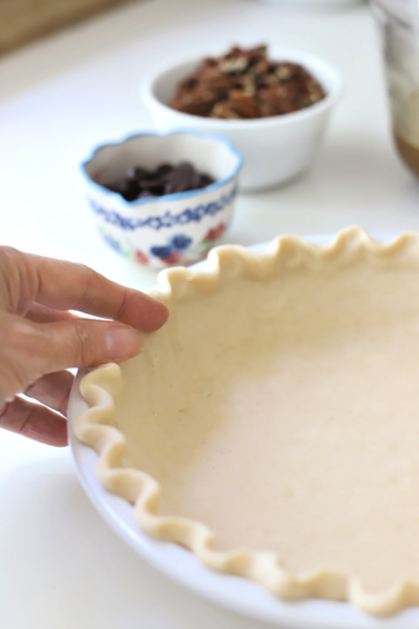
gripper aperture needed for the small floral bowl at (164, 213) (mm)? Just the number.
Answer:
85
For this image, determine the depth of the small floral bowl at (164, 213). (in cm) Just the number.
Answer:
58.1
